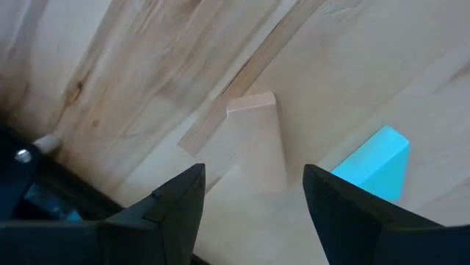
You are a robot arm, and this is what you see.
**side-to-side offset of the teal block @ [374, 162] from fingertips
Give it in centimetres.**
8.1 cm right

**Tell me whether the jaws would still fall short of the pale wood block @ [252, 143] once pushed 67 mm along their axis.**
no

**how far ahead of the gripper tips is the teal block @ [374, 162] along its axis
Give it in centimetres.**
~4.4 cm

